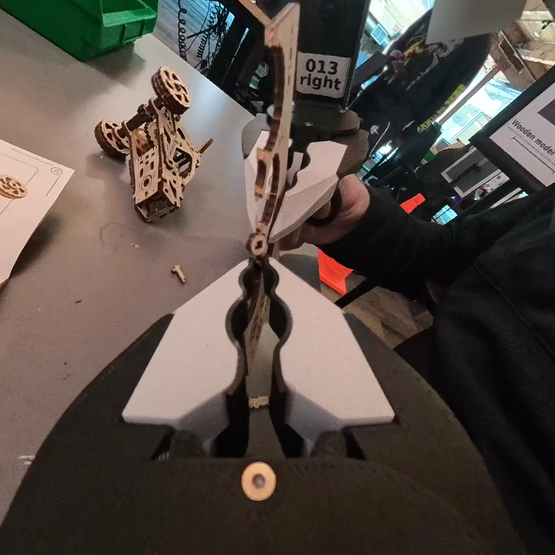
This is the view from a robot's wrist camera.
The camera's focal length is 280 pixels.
Operator: Find out if the spot at pixel <432, 400> is farther than 5 cm from the camera
Robot: Yep.
Operator: Of the two, the spot at pixel <375, 329> and the spot at pixel <286, 91>, which is closest to the camera? Answer in a sentence.
Robot: Pretty sure it's the spot at pixel <286, 91>.
Operator: The spot at pixel <330, 96> and the spot at pixel <135, 29>: distance (cm)? Roughly is fine. Answer in a sentence.
Robot: It comes to 35 cm.
Operator: Can you tell how far the spot at pixel <135, 29> is from the camera (cm)? Roughly is fine. Answer in a sentence.
Robot: It's 39 cm away.
Operator: Quick check: how far is the spot at pixel <93, 302> from the spot at pixel <286, 91> (cm)? Roughly is fine. Tell me briefly.
Robot: Approximately 16 cm.
Operator: I need to know which is nearer the camera, the spot at pixel <93, 302> or the spot at pixel <238, 335>. Tell me briefly.
Robot: Should be the spot at pixel <238, 335>.
Operator: What distance is the spot at pixel <330, 96> from the camera at (cm)? Roughly is fine. Tell me briefly.
Robot: 23 cm from the camera.
